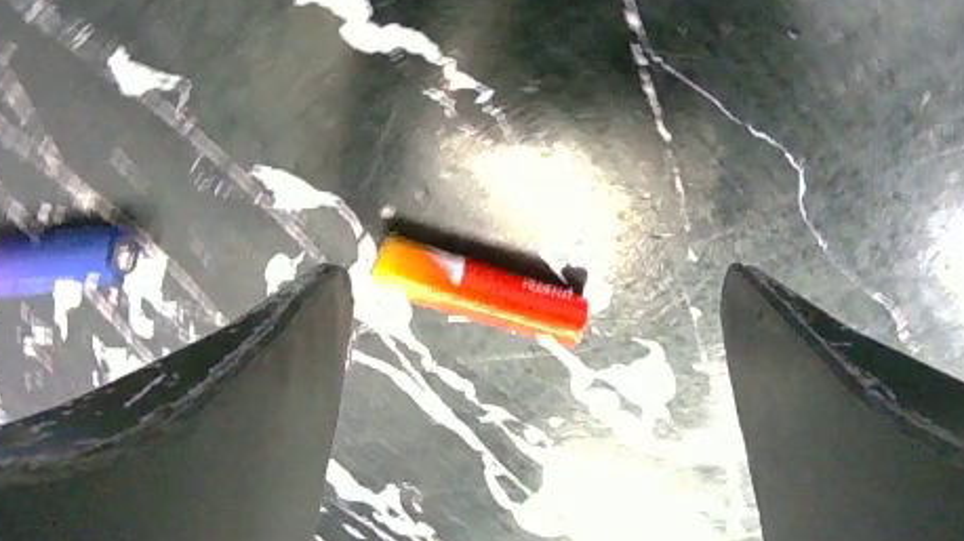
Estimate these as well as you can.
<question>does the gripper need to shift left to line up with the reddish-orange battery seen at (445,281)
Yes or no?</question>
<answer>yes</answer>
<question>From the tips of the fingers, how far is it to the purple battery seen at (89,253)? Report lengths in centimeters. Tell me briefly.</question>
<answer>8.8 centimetres.</answer>
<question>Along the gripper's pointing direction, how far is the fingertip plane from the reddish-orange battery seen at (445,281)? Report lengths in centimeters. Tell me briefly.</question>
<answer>About 0.8 centimetres.</answer>
